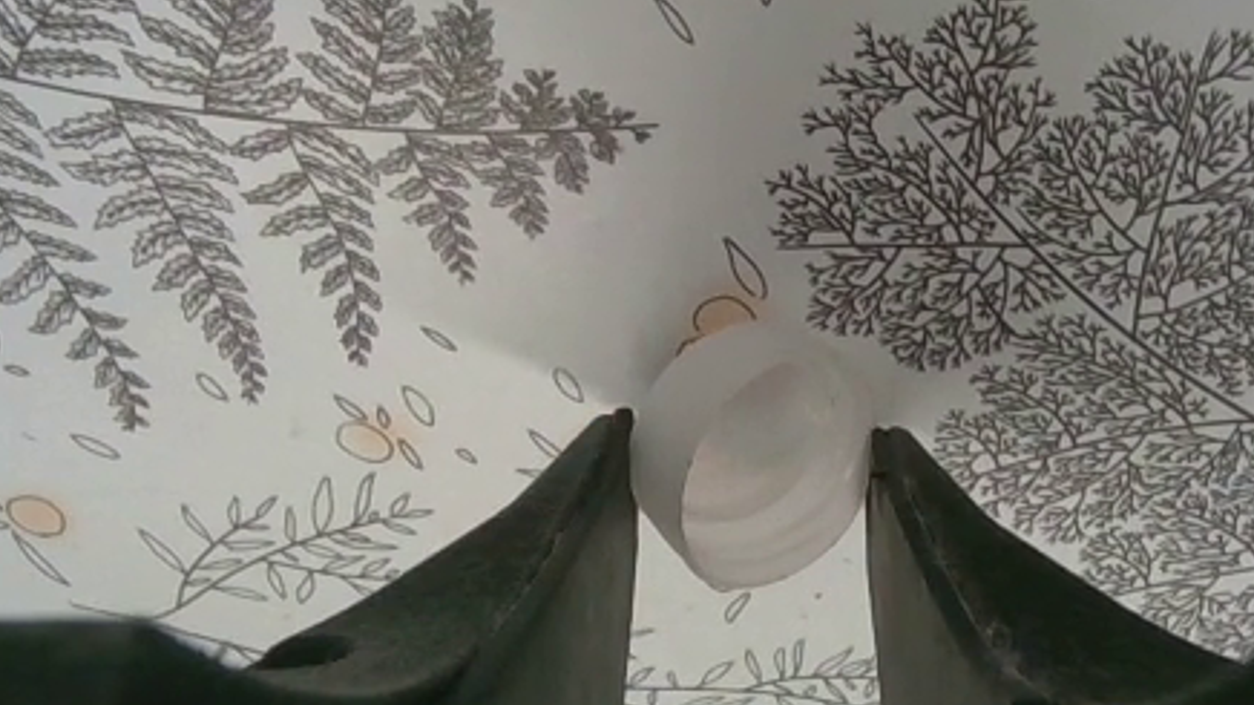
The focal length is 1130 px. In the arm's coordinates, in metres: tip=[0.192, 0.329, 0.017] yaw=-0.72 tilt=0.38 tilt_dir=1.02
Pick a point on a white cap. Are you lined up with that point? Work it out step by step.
White cap: pixel (754, 456)
Where the gripper would land: (754, 451)
Error right in the image: about 0.001 m
Error up in the image: about -0.001 m
Image right, in the arm's axes = (cos(yaw), sin(yaw)) = (cos(-0.72), sin(-0.72)) = (0.752, -0.659)
Image up, in the arm's axes = (-sin(yaw), cos(yaw)) = (0.659, 0.752)
Move = error right * image right + error up * image up = 0.001 * (0.752, -0.659) + (-0.001) * (0.659, 0.752) = (0.000, -0.001) m
New position = tip + move = (0.192, 0.329) + (0.000, -0.001) = (0.192, 0.328) m
Length of the move = sqrt(0.000^2 + (-0.001)^2) = 0.001 m
Lined up (within 0.02 m)? 0.001 < 0.02, so yes
